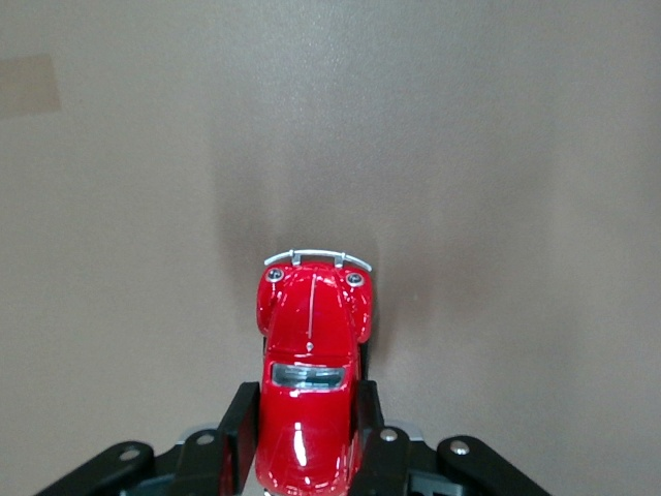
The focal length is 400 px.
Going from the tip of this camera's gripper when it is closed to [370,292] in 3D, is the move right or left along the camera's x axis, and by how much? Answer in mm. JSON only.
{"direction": "right", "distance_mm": 25}

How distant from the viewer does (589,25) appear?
0.143 metres

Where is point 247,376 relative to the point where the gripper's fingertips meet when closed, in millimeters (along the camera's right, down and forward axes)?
(-27, -8, 9)

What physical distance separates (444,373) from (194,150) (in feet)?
0.451

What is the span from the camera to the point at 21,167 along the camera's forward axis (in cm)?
17.0

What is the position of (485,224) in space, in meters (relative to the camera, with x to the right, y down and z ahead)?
(0.059, -0.011, 0.156)

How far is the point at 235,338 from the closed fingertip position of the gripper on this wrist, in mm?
41

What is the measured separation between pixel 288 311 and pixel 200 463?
0.195ft

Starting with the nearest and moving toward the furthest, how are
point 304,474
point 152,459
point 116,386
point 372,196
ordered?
point 152,459
point 304,474
point 372,196
point 116,386

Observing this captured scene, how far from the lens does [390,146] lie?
15.5cm

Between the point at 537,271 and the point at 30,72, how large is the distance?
22.1 centimetres

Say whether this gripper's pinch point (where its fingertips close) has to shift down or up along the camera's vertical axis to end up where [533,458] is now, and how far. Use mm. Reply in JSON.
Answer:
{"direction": "down", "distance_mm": 24}

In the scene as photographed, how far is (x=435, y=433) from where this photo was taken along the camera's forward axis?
16.9cm

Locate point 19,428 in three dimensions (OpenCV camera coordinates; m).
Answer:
(-0.147, 0.082, 0.186)

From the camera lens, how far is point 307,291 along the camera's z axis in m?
0.150

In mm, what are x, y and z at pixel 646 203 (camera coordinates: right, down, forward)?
(118, -19, 150)

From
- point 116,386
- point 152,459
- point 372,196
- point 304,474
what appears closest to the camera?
point 152,459

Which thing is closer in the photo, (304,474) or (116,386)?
(304,474)

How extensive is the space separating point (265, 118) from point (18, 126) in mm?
107

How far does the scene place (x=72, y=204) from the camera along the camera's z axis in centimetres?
17.0

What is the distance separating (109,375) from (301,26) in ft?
0.555

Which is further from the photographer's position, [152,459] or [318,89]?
[318,89]

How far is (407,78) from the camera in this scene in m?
0.151

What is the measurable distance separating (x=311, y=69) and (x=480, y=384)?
14.3cm

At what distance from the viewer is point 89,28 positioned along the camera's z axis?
0.160 meters

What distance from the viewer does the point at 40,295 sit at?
0.177 metres

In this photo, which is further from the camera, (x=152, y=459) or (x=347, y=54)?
(x=347, y=54)
